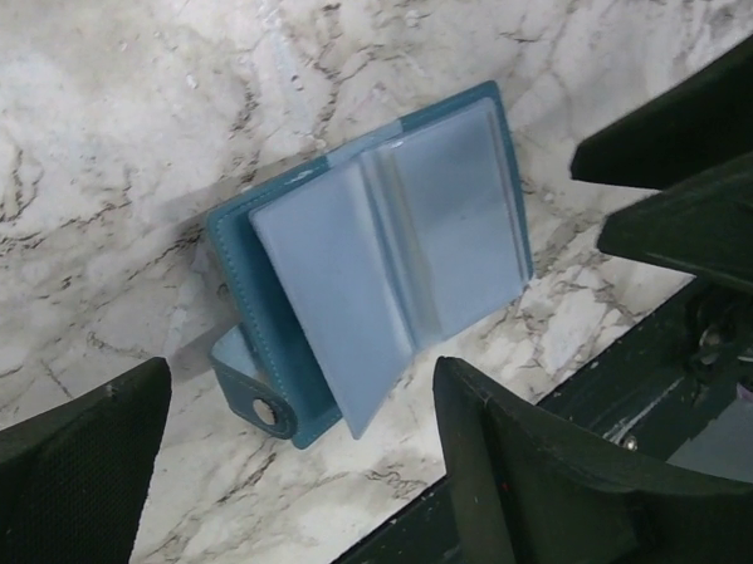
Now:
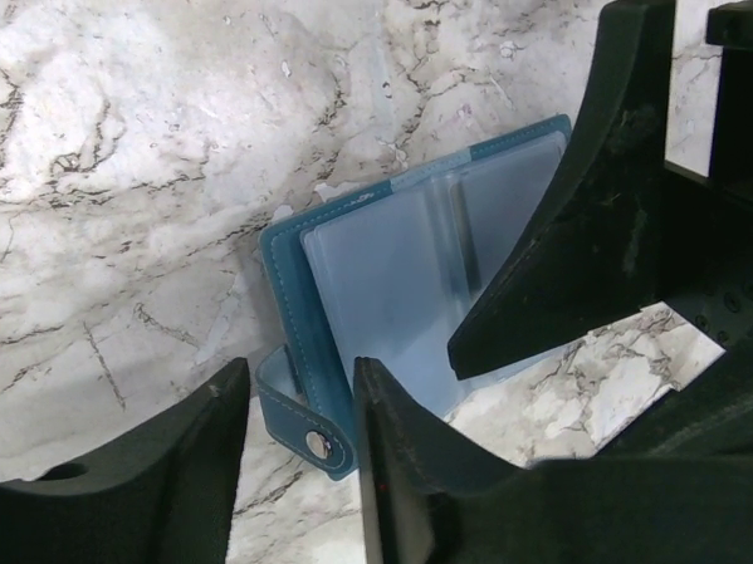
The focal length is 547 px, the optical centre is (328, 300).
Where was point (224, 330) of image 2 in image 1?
[177, 341]
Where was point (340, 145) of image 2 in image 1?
[258, 145]
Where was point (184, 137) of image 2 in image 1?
[102, 168]
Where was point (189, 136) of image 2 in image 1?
[107, 166]
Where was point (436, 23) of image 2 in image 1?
[336, 6]
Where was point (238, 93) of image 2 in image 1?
[148, 115]
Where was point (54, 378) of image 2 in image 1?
[24, 415]
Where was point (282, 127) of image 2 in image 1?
[198, 139]
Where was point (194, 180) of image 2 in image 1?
[120, 207]
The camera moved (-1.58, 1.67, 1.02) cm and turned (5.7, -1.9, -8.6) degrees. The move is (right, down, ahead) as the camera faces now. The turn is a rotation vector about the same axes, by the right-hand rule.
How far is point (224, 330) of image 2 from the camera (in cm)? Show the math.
In image 1: (177, 341)
Lens distortion: small
With the camera's turn undone = (177, 341) rotated by (-5.7, 1.9, 8.6) degrees = (186, 374)
Disparity in y = 374 - 330 = 44 px
Pixels from centre = 374 - 300 = 74 px
Depth = (focal length * move down - pixels from centre * move ahead) / disparity = (547 * 1.67 - 74 * 1.02) / 44 = (913.49 - 75.48) / 44 = 838.01 / 44 = 19.0 cm
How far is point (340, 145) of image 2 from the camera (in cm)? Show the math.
In image 1: (258, 145)
Lens distortion: small
With the camera's turn undone = (258, 145) rotated by (-5.7, 1.9, 8.6) degrees = (297, 195)
Disparity in y = 195 - 145 = 50 px
Pixels from centre = 195 - 300 = -105 px
Depth = (focal length * move down - pixels from centre * move ahead) / disparity = (547 * 1.67 - (-105) * 1.02) / 50 = (913.49 - (-107.1)) / 50 = 1020.59 / 50 = 20.4 cm
